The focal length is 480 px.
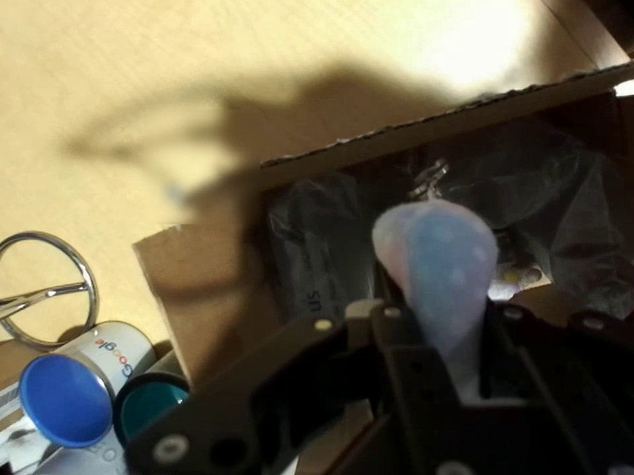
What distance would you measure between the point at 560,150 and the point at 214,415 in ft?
0.827

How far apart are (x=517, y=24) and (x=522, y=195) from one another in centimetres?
17.9

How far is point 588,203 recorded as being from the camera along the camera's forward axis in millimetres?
269

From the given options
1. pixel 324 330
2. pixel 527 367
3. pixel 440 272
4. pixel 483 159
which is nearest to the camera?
pixel 527 367

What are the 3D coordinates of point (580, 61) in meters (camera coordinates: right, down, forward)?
(0.210, -0.141, 0.380)

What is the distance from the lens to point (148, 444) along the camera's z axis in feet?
0.276

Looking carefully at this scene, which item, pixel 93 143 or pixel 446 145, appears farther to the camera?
pixel 93 143

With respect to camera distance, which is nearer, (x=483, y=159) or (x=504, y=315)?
(x=504, y=315)

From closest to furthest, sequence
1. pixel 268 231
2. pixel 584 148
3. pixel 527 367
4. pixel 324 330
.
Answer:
1. pixel 527 367
2. pixel 324 330
3. pixel 584 148
4. pixel 268 231

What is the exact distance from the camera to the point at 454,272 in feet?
0.464

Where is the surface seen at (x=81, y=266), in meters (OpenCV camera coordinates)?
(-0.245, 0.031, 0.514)

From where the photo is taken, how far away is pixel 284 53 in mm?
428

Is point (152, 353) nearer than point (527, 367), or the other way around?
point (527, 367)

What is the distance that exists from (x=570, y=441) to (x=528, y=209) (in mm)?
234

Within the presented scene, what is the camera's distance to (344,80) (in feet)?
1.384

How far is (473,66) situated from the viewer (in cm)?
39.7

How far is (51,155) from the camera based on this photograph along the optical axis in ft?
1.643

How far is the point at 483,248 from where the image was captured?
0.145 m

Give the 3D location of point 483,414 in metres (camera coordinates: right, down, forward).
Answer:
(0.031, 0.033, 0.089)

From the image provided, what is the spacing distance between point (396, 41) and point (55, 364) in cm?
41.2

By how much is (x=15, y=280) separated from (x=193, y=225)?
1.206ft

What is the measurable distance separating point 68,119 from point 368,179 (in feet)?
1.014

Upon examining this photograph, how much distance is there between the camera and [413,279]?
0.145 metres
